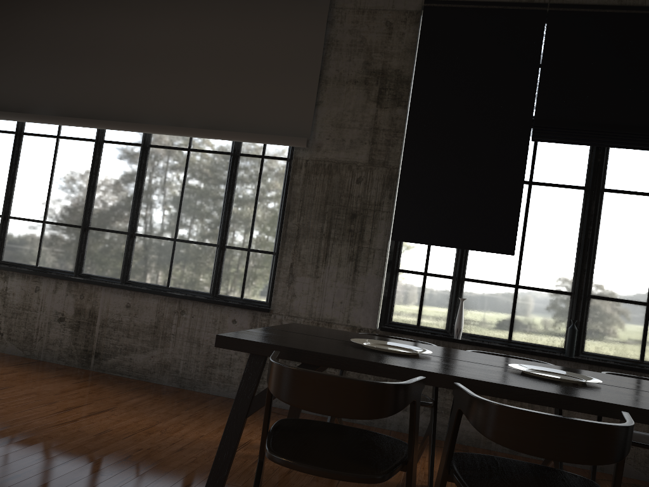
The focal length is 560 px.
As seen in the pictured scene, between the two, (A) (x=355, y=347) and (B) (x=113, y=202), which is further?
(B) (x=113, y=202)

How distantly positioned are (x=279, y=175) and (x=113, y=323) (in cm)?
250

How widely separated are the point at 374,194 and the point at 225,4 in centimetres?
273

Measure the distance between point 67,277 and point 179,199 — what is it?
1575 millimetres

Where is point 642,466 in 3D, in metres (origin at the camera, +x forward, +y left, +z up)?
(5.11, -2.90, -1.86)

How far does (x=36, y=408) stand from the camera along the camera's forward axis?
4.61 metres

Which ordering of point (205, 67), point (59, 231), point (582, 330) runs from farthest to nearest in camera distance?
point (59, 231)
point (205, 67)
point (582, 330)

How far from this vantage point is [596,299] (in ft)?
17.6

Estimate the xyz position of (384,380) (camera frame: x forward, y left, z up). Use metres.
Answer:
(5.65, -0.60, -1.19)

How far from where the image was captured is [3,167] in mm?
6894

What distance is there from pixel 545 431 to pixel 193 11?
588 centimetres

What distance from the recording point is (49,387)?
17.5 ft

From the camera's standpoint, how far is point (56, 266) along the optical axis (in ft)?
21.8

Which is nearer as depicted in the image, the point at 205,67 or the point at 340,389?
the point at 340,389

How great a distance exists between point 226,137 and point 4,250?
3.17 metres

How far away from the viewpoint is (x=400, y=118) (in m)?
5.79

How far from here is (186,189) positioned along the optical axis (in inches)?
250

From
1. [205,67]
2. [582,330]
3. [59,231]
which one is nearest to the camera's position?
[582,330]

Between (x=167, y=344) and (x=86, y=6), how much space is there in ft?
13.4

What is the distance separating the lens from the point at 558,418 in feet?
7.05

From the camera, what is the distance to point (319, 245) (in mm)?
5884

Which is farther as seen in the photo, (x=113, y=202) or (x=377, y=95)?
(x=113, y=202)

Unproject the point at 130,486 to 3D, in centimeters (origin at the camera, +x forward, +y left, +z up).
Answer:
(335, 116, -134)
